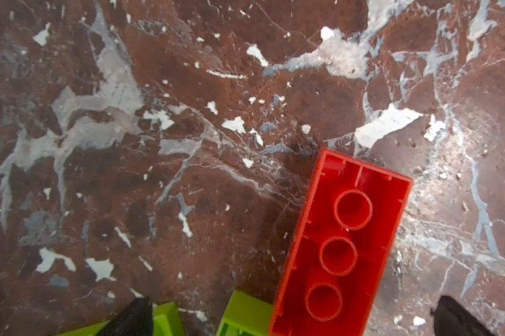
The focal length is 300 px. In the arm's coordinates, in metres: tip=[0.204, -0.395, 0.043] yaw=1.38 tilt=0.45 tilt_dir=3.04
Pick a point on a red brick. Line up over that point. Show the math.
Red brick: pixel (341, 253)
Going straight down, the gripper lands at: (291, 294)
Error right in the picture: about 0.018 m
Error up in the picture: about 0.015 m
Picture right, in the arm's axes = (cos(yaw), sin(yaw)) = (cos(1.38), sin(1.38)) = (0.190, 0.982)
Picture up, in the arm's axes = (-sin(yaw), cos(yaw)) = (-0.982, 0.190)
Move = error right * picture right + error up * picture up = 0.018 * (0.190, 0.982) + 0.015 * (-0.982, 0.190) = (-0.011, 0.021) m
Target = tip + move = (0.204, -0.395) + (-0.011, 0.021) = (0.193, -0.374) m
Length of the move = sqrt((-0.011)^2 + 0.021^2) = 0.024 m
Lined up to begin with (within 0.02 m)? 0.024 >= 0.02, so no
